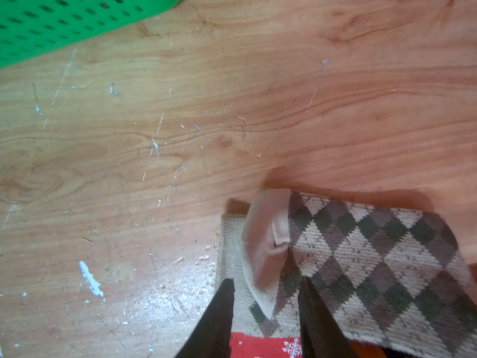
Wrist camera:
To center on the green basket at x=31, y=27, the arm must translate left.
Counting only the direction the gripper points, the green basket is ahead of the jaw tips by 0.057 m.
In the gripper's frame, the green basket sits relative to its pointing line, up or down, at 0.105 m up.
